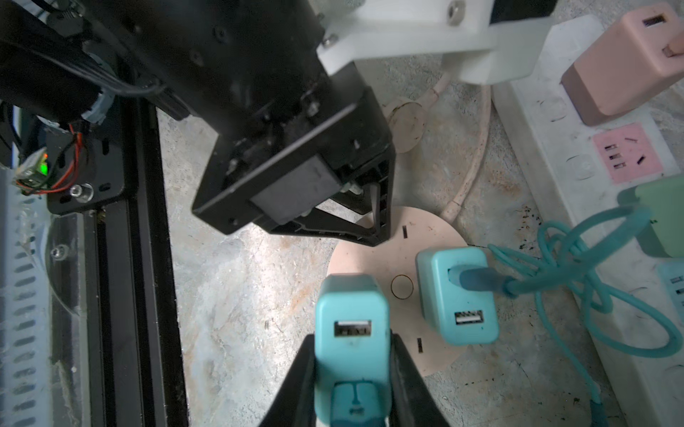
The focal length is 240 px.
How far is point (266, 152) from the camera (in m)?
0.07
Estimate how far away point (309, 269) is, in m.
0.19
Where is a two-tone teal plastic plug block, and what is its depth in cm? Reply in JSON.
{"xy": [352, 390], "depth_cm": 7.2}
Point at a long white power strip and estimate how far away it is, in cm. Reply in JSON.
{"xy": [573, 174], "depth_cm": 15.9}
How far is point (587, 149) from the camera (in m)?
0.16
